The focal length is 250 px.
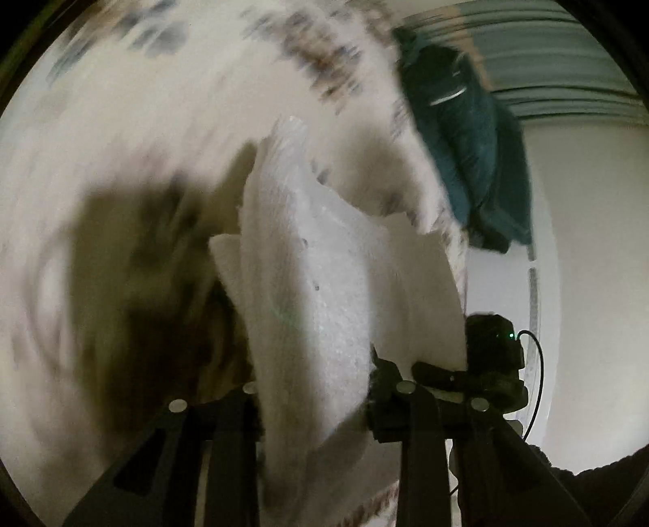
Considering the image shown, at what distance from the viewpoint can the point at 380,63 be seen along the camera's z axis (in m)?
0.396

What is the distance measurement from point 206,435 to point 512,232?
977mm

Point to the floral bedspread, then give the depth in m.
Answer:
[162,134], 0.125 m

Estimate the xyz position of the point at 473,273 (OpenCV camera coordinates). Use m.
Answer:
(0.620, 0.019, 0.923)

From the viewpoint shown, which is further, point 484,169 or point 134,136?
point 484,169

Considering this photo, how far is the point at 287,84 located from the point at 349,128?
116 mm

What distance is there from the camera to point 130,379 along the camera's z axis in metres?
0.107

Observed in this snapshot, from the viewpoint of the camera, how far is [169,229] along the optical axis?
0.137m

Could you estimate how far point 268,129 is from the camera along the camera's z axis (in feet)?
0.656

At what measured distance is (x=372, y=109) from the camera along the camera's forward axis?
361mm

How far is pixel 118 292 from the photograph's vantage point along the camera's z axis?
0.356ft

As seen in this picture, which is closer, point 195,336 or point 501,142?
point 195,336

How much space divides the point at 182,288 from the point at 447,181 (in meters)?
0.692

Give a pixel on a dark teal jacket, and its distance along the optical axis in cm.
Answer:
[466,142], 52.8 cm

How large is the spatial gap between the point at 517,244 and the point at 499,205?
32.4 cm

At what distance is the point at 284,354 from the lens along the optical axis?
0.076m

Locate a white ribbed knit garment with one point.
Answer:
(316, 292)

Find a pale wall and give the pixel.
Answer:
(588, 264)

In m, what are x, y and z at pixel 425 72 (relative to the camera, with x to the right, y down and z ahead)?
(0.238, -0.480, 0.426)

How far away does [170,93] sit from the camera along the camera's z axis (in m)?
0.123

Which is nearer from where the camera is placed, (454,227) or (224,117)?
(224,117)
